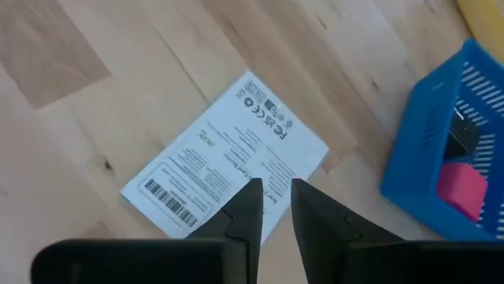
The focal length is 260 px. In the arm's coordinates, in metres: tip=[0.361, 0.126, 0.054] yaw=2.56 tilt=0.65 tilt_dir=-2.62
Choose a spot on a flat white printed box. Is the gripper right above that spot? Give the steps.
Flat white printed box: pixel (224, 161)
Spot straight below the gripper: (235, 191)
Gap right in the image: about -0.012 m
Gap up in the image: about 0.018 m
Image right, in the arm's axes = (cos(yaw), sin(yaw)) = (cos(2.56), sin(2.56)) = (-0.836, 0.549)
Image up, in the arm's axes = (-sin(yaw), cos(yaw)) = (-0.549, -0.836)
Move = gap right * image right + gap up * image up = -0.012 * (-0.836, 0.549) + 0.018 * (-0.549, -0.836) = (0.000, -0.022) m
New position = tip + move = (0.361, 0.126) + (0.000, -0.022) = (0.361, 0.104) m
Distance to move = sqrt(0.000^2 + (-0.022)^2) = 0.022 m
Lined up (within 0.02 m)? 0.022 >= 0.02, so no
